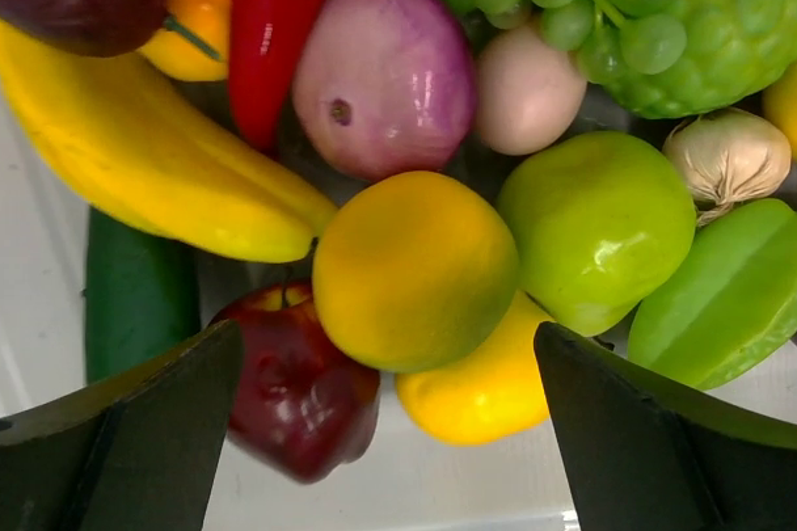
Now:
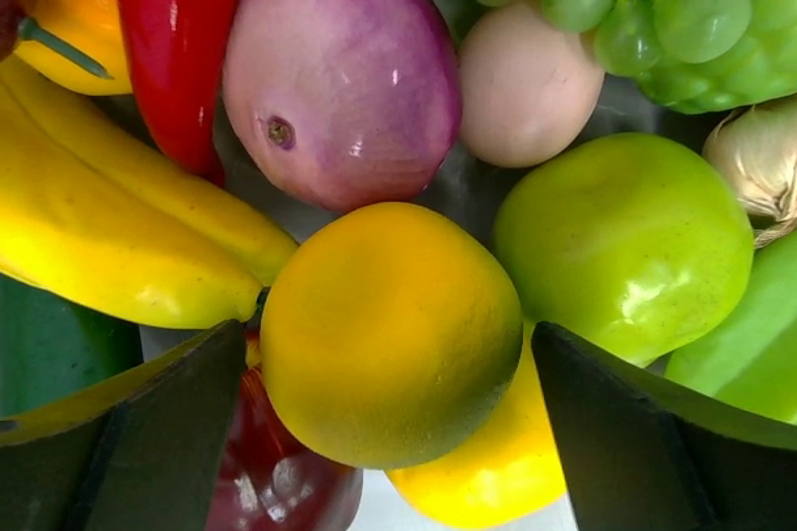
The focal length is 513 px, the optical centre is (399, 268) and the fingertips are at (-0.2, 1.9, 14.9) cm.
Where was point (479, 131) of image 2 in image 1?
[490, 123]
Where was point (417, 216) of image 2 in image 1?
[441, 181]
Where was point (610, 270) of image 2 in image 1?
[585, 227]
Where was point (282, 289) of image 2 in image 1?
[332, 233]
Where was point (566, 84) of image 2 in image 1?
[557, 89]
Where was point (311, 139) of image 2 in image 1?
[365, 117]
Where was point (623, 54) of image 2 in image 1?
[598, 67]
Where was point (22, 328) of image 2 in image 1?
[111, 263]
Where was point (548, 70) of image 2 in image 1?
[544, 77]
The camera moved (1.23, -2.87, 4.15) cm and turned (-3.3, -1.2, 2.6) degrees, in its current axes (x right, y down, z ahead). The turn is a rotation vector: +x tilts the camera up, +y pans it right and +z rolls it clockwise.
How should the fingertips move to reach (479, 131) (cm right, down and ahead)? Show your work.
Same point in image 1: (490, 123)
Lens distortion: small
With the camera's turn undone = (490, 123) rotated by (3.3, 1.2, -2.6) degrees = (495, 86)
Shift in y = 86 - 131 = -45 px
Pixels from centre = 86 - 268 = -182 px
Depth = (focal length * move down - pixels from centre * move ahead) / shift = (513 * (-2.87) - (-182) * 4.15) / (-45) = (-1472.31 - (-755.3)) / (-45) = -717.01 / (-45) = 15.9 cm
Right of the camera = (x - centre x) * depth / focal length = (479 - 399) * 15.9 / 513 = 2.5 cm
Down from the camera = (y - centre y) * depth / focal length = (131 - 268) * 15.9 / 513 = -4.2 cm
From the fingertips = (right, down, depth) - fingertips = (2.5, -4.2, 15.9) - (-0.2, 1.9, 14.9) = (2.7, -6.1, 1.0) cm
Between the fingers? no
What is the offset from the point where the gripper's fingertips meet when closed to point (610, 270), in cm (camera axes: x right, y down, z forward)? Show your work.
Same point in image 1: (585, 227)
Lens distortion: small
With the camera's turn undone = (585, 227) rotated by (3.3, 1.2, -2.6) degrees = (596, 188)
Shift in y = 188 - 270 = -82 px
Pixels from centre = 188 - 268 = -80 px
Depth = (focal length * move down - pixels from centre * move ahead) / shift = (513 * (-2.87) - (-80) * 4.15) / (-82) = (-1472.31 - (-332)) / (-82) = -1140.31 / (-82) = 13.9 cm
Right of the camera = (x - centre x) * depth / focal length = (610 - 399) * 13.9 / 513 = 5.7 cm
Down from the camera = (y - centre y) * depth / focal length = (270 - 268) * 13.9 / 513 = 0.1 cm
From the fingertips = (right, down, depth) - fingertips = (5.7, 0.1, 13.9) - (-0.2, 1.9, 14.9) = (5.9, -1.8, -1.0) cm
Between the fingers? no
